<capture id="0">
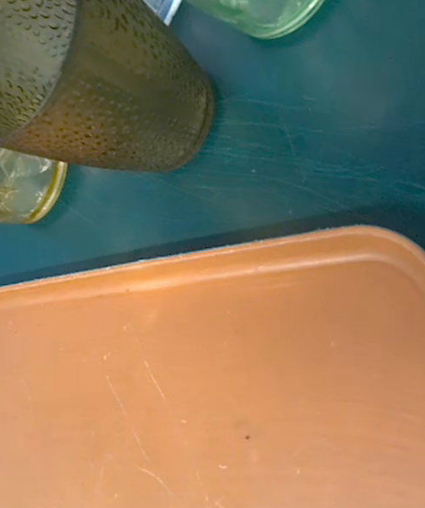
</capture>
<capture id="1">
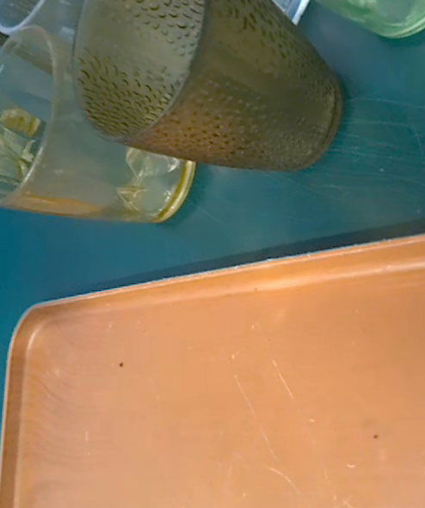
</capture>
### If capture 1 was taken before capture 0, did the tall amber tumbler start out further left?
No.

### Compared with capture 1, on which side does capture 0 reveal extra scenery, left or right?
Right.

